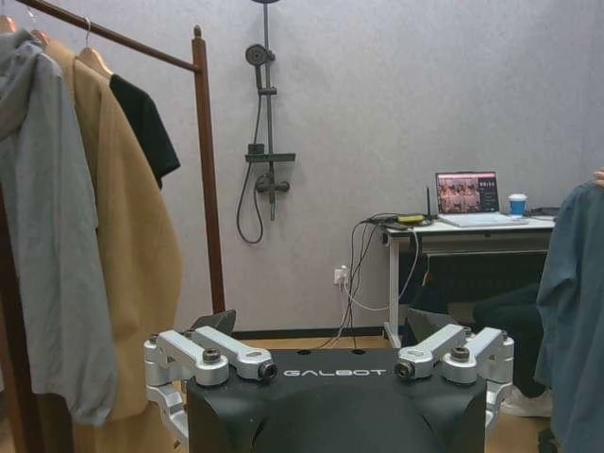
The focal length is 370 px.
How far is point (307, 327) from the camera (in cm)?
228.7
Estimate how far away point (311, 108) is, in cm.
209.1
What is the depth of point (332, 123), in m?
2.104
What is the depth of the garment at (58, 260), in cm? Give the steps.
Actual size ~ 68.2 cm
Opposite edges: (23, 30), (83, 423)
Apparent size = sqrt((83 - 23)**2 + (423 - 30)**2) = 398 px
Distance = focal length * actual size / apparent size = 370 * 68.2 / 398 = 63.4 cm
